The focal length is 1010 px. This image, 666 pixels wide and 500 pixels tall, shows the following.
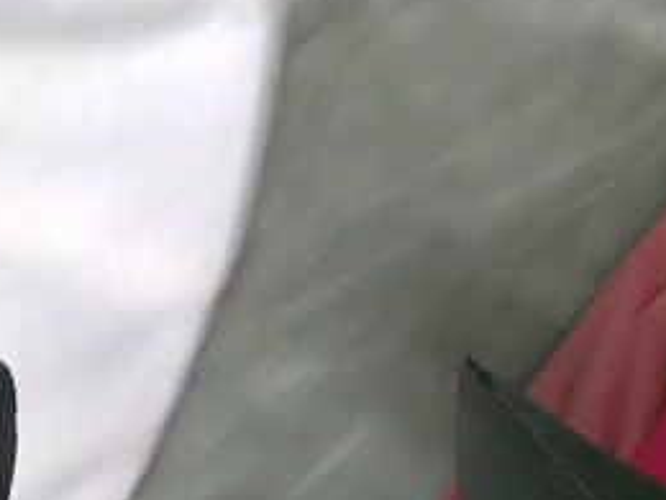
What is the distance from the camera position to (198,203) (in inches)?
9.88

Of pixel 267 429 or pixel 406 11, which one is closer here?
pixel 406 11

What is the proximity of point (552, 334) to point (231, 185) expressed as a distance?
99 millimetres

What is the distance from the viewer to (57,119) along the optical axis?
0.238 metres

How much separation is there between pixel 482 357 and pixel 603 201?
2.09 inches

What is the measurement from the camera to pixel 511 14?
256 mm

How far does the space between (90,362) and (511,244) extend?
0.115m

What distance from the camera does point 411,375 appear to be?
27.6 cm

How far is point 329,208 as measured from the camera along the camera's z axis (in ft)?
0.849

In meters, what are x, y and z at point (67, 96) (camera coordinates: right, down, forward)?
(-0.063, -0.037, 0.237)

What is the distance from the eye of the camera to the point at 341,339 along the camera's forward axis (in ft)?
0.883

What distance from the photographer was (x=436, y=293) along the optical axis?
0.272 meters

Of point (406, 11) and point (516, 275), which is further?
point (516, 275)

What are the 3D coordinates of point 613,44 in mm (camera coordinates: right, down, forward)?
(72, -52, 264)

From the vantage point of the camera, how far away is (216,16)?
0.240 metres

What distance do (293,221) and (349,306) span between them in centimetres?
2.8

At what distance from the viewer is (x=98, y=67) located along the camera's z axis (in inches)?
9.34

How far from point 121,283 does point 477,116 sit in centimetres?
10.0

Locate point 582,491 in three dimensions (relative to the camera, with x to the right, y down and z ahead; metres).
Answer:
(0.024, 0.023, 0.097)

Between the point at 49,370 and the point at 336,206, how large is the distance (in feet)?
0.278
